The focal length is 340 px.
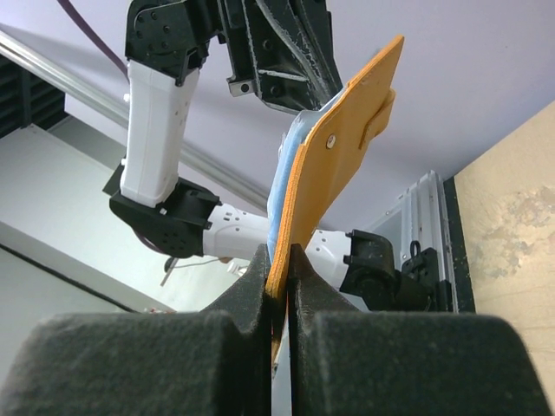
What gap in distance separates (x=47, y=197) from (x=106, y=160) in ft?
1.885

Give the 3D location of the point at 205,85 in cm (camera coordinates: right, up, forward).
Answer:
(-15.1, 24.8, 66.1)

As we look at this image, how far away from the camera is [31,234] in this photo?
7.962 ft

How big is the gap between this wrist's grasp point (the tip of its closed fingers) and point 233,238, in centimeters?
30.8

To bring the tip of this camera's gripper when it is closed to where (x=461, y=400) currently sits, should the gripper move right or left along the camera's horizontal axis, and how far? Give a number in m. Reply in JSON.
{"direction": "right", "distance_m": 0.017}

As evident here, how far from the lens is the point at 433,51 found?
526 mm

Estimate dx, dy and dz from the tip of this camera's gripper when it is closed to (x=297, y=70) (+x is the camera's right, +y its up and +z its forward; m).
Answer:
(0.010, 0.104, 0.061)

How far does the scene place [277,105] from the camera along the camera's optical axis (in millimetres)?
237

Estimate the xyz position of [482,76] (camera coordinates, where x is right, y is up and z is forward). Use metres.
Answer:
(0.314, 0.214, 0.530)

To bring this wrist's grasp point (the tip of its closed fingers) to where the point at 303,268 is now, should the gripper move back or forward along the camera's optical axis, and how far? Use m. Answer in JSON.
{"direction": "back", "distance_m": 0.040}

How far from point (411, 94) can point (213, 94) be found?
37.1 cm

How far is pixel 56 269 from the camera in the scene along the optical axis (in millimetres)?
2571

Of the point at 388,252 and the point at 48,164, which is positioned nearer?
the point at 388,252

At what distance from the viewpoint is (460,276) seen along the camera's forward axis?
18.72 inches

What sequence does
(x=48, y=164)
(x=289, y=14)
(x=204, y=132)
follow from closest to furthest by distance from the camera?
(x=289, y=14) → (x=204, y=132) → (x=48, y=164)

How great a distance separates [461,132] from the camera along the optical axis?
60.1 cm

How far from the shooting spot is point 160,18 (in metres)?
0.283

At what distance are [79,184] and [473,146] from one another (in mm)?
2937

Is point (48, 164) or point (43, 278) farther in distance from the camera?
point (48, 164)

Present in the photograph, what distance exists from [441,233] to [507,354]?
0.578 m

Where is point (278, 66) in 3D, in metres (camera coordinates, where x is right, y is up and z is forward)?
(-0.003, 0.099, 0.229)

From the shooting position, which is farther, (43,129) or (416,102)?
(43,129)

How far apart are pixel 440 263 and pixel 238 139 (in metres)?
0.462

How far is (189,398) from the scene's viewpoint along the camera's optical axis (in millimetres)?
30

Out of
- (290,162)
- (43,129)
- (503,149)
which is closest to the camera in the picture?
(290,162)

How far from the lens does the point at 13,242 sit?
8.080 ft

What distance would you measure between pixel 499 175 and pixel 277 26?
0.462m
